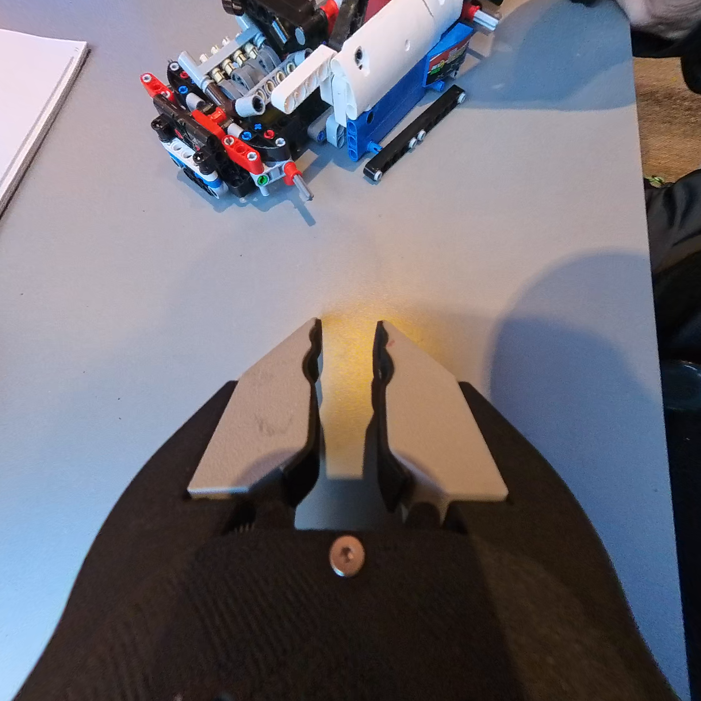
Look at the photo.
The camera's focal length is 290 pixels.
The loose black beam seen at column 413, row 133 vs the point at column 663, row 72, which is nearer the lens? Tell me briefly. Pretty sure it's the loose black beam seen at column 413, row 133.
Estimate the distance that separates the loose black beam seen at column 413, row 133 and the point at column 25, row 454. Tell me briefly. It's about 264 mm.
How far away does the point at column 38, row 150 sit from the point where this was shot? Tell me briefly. The depth is 181 mm.
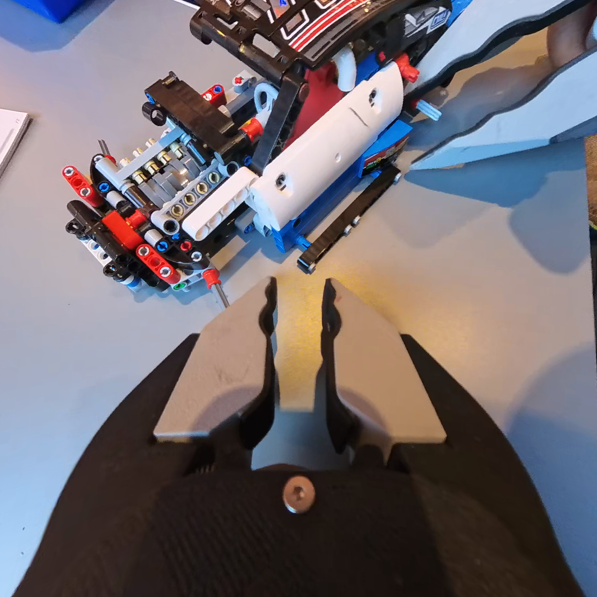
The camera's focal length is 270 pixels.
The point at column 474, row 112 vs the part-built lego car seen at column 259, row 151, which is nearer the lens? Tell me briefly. Pretty sure it's the part-built lego car seen at column 259, row 151.
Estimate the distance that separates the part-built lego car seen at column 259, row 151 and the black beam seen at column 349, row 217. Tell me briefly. It's about 63 mm.
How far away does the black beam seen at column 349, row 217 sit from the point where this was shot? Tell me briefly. The depth is 158 mm.
